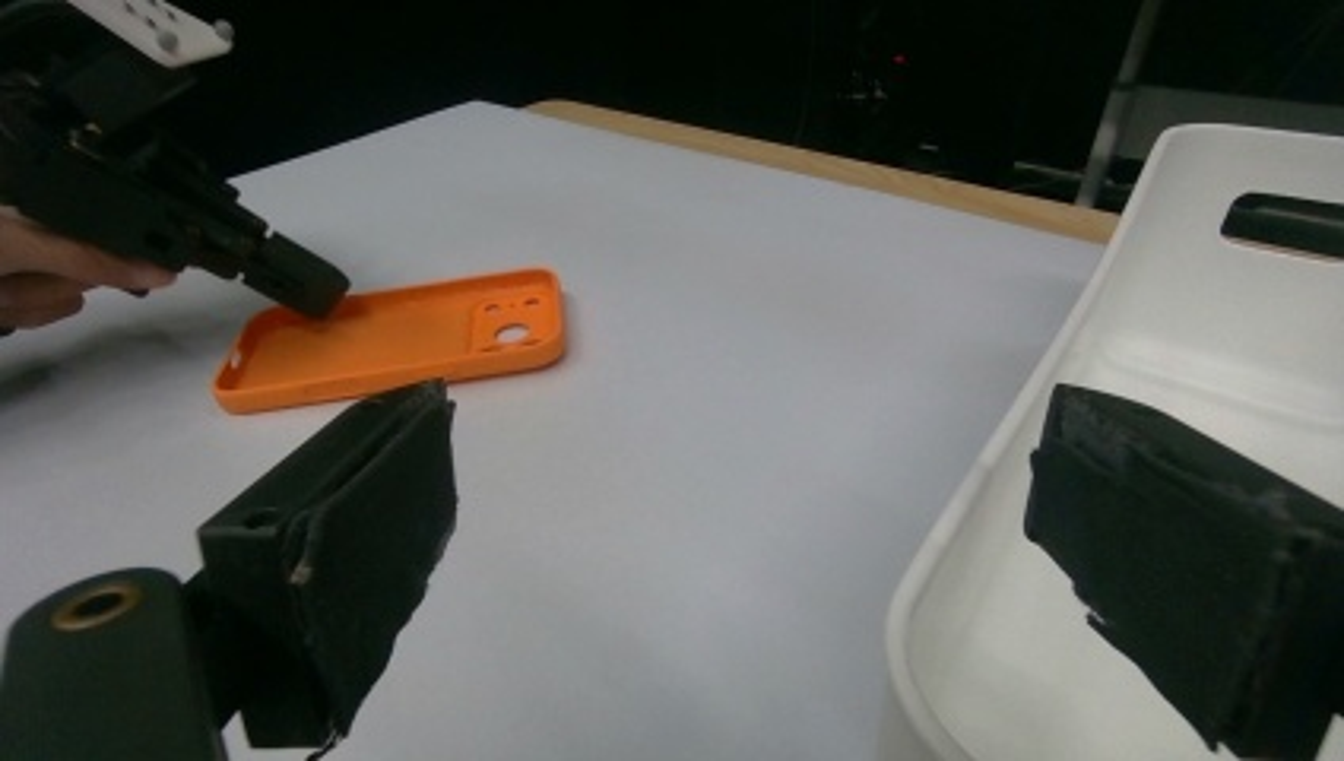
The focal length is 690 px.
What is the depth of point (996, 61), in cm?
156.9
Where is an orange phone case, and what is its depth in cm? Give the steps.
Pixel: (477, 325)
Opposite edges: (222, 366), (561, 314)
Size in pixels = √((561 - 222)² + (366 - 314)²) = 343 px
Actual size ≈ 15.5 cm
Depth = focal length · actual size / size in pixels = 690 · 15.5 / 343 = 31.2 cm
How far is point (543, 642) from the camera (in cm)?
20.5
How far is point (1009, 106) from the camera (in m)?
1.551
